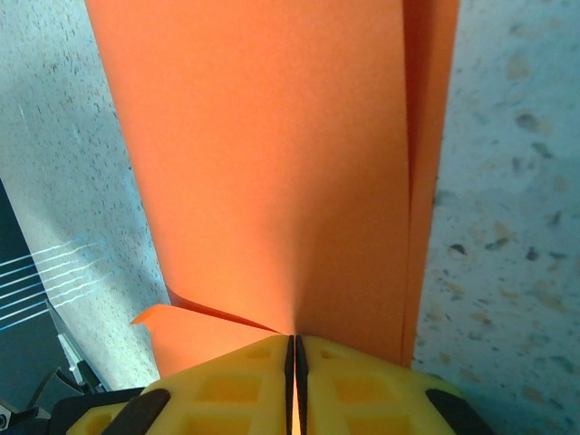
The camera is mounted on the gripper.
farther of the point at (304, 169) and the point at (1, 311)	the point at (1, 311)
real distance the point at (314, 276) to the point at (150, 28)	77 mm
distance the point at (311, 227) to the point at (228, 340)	67 mm
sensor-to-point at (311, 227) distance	75 mm
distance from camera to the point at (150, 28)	92 mm
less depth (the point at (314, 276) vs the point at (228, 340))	the point at (314, 276)
